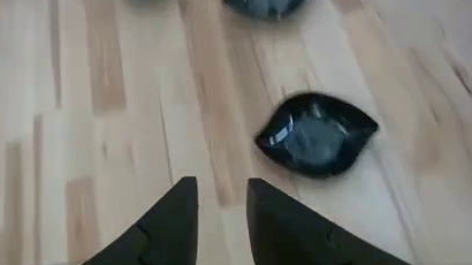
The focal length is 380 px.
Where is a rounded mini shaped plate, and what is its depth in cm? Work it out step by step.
Position in the image: (313, 138)
Edge pixels: (279, 107), (354, 162)
Apparent size = √((354 − 279)² + (162 − 107)²) = 93 px
Real size ≈ 8.8 cm
Depth = focal length × real size ÷ apparent size = 380 × 8.8 ÷ 93 = 36.0 cm
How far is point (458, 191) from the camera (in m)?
0.326
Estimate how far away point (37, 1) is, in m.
0.557
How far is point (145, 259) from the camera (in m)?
0.061
